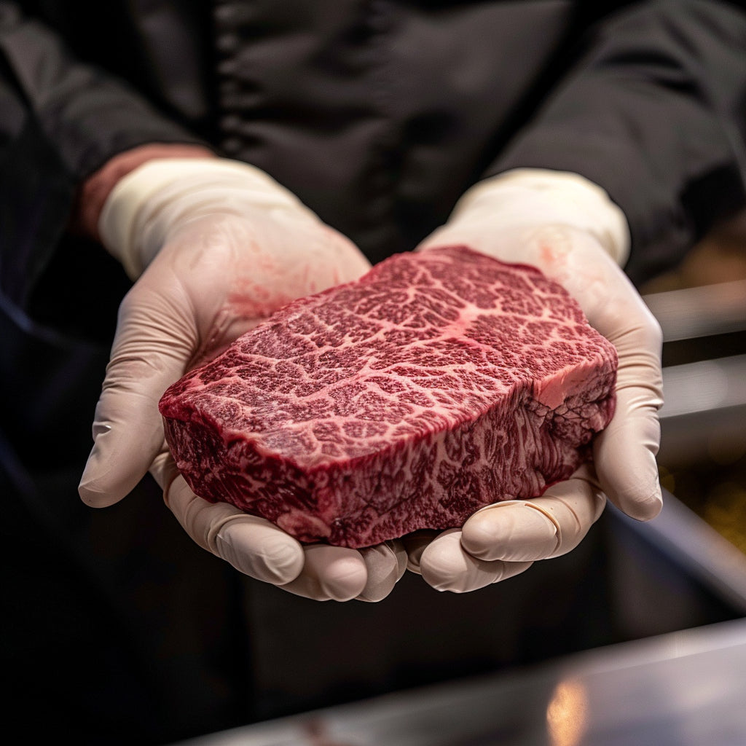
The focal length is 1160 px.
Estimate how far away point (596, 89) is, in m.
0.586
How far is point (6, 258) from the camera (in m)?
0.539
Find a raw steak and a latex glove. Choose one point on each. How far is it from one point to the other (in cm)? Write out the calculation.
Raw steak: at (398, 400), depth ≈ 40.0 cm
Latex glove: at (190, 319), depth ≈ 42.7 cm
Offset in the image plane ≈ 8.1 cm
Depth offset = 42.7 - 40.0 = 2.7 cm
Distance = √(offset in the image plane² + depth offset²) = √(8.1² + 2.7²) = 8.5 cm
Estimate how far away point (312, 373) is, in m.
0.413
